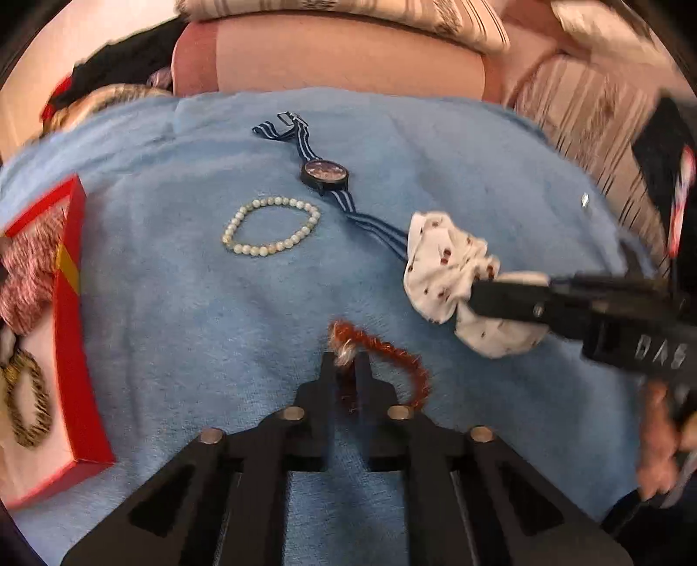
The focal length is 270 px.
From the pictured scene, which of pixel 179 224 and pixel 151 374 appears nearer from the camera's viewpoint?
pixel 151 374

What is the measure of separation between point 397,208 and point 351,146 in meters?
0.11

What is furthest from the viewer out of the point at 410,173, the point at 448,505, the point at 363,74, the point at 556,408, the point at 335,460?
the point at 363,74

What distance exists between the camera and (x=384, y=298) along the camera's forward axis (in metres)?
0.15

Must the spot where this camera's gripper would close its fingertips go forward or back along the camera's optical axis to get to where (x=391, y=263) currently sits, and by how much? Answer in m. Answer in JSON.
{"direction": "forward", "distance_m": 0.036}

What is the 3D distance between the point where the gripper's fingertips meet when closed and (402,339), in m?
0.03

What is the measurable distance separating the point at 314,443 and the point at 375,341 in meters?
0.07

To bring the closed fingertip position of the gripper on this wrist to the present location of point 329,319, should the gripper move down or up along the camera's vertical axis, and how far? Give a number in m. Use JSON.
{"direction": "up", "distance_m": 0.020}

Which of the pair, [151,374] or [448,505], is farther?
[151,374]

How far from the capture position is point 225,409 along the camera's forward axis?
0.10 metres

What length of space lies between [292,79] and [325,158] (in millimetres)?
337

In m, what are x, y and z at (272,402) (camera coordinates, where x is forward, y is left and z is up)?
(0.108, 0.033, -0.049)

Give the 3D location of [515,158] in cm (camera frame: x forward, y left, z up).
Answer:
(32.5, -27.1, 21.2)

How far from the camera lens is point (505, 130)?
40.7cm

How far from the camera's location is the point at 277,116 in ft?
0.88

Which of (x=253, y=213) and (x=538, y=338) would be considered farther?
(x=253, y=213)

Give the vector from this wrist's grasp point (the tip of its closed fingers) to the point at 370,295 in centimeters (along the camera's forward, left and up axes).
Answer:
(2.1, -1.4, 3.3)

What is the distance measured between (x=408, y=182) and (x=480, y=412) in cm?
19.2

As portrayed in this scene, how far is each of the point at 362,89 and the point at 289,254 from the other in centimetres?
49.1

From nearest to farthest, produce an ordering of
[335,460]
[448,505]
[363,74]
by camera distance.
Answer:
[448,505], [335,460], [363,74]

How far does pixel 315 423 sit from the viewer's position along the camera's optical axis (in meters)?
0.08

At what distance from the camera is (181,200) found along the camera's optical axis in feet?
0.54

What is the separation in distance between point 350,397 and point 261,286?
2.98 inches

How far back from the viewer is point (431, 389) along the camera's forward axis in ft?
0.40

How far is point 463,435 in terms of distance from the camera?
2.67 inches

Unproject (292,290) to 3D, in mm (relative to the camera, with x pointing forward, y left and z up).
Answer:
(145, 30, 1)

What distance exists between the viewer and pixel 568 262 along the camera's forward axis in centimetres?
20.8
